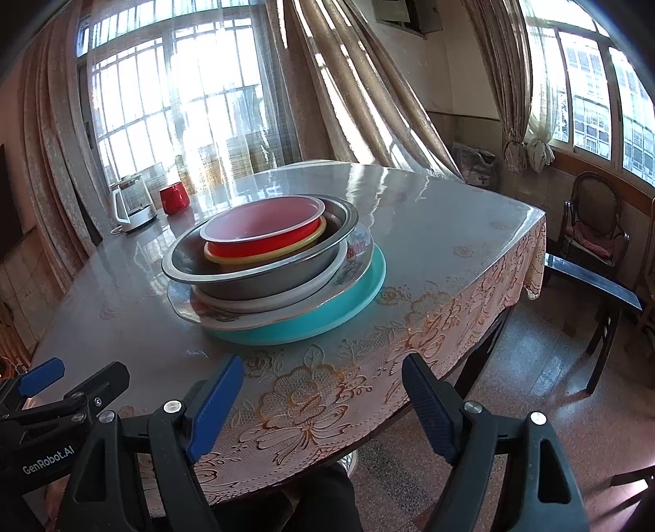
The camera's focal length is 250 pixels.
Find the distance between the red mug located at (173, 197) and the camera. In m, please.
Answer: 0.623 meters
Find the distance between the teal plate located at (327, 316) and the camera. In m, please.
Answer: 0.185 meters
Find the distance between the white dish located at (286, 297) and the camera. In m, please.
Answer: 0.175 meters
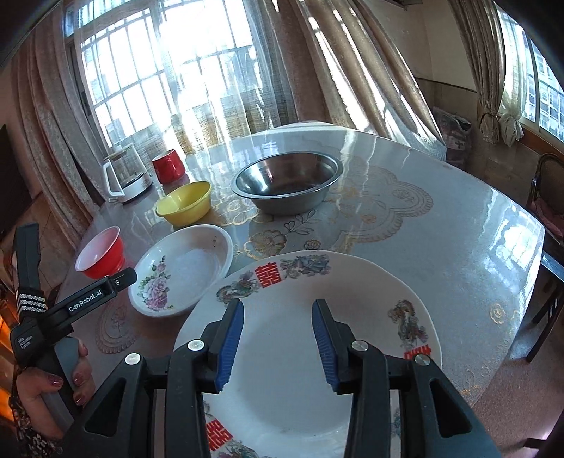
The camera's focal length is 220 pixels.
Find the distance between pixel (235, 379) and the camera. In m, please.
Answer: 0.146 meters
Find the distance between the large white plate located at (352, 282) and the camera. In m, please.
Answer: 0.171 meters
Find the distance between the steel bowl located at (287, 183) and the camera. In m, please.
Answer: 0.368 meters
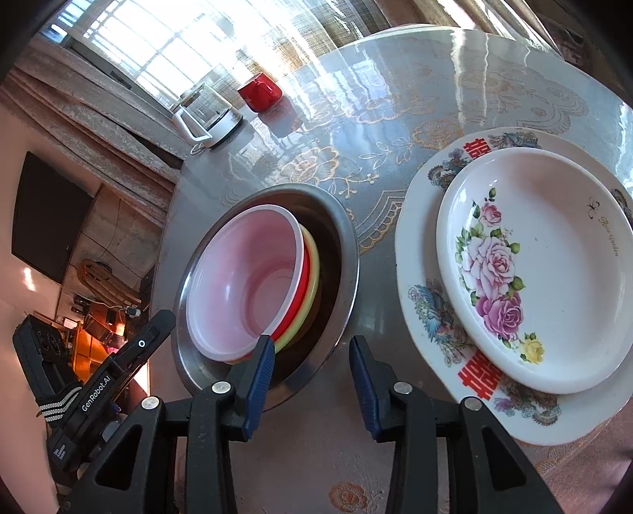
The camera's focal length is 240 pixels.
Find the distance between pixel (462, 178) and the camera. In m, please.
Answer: 0.120 meters
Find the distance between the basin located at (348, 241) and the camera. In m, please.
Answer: 0.131 meters
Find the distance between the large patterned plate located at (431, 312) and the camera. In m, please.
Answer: 0.106 meters
